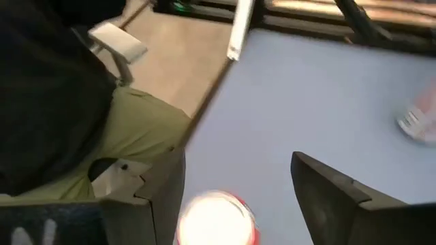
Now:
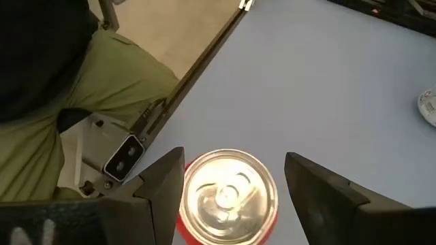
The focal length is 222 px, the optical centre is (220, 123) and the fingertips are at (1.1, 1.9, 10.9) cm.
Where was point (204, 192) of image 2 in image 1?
[198, 233]
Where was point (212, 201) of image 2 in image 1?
[204, 239]
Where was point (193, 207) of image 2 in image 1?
[189, 241]
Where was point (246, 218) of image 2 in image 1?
out of view
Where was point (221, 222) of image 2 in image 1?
out of view
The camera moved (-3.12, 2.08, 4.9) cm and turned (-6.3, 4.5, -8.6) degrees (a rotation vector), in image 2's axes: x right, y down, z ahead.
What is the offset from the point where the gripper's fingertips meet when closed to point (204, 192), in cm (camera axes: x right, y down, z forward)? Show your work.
Match in image 1: (198, 233)
Lens distortion: small
With the camera's turn undone = (198, 233) rotated by (6.3, -4.5, 8.6) degrees = (168, 200)
Disparity in x = 168 - 204 = -36 px
Pixels from centre = 168 - 220 = -52 px
Depth = (focal length × move right - pixels from centre × move ahead) / disparity = (222 × (-3.12) - (-52) × 4.9) / (-36) = (-692.64 - (-254.8)) / (-36) = -437.84 / (-36) = 12.2 cm
Right of the camera = (x - centre x) × depth / focal length = (204 - 220) × 12.2 / 222 = -0.9 cm
Down from the camera = (y - centre y) × depth / focal length = (192 - 123) × 12.2 / 222 = 3.8 cm
From the fingertips = (right, down, depth) - fingertips = (-0.9, 3.8, 12.2) - (1.1, 1.9, 10.9) = (-2.0, 1.9, 1.3) cm
Between the fingers? no
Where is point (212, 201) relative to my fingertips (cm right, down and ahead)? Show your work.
Match in image 1: (204, 239)
Lens distortion: small
With the camera's turn undone = (204, 239) rotated by (6.3, -4.5, 8.6) degrees = (173, 206)
Disparity in x = 173 - 212 = -39 px
Pixels from centre = 173 - 220 = -47 px
Depth = (focal length × move right - pixels from centre × move ahead) / disparity = (222 × (-3.12) - (-47) × 4.9) / (-39) = (-692.64 - (-230.3)) / (-39) = -462.34 / (-39) = 11.9 cm
Right of the camera = (x - centre x) × depth / focal length = (212 - 220) × 11.9 / 222 = -0.4 cm
Down from the camera = (y - centre y) × depth / focal length = (201 - 123) × 11.9 / 222 = 4.2 cm
From the fingertips = (right, down, depth) - fingertips = (-0.4, 4.2, 11.9) - (1.1, 1.9, 10.9) = (-1.5, 2.3, 1.0) cm
Between the fingers? no
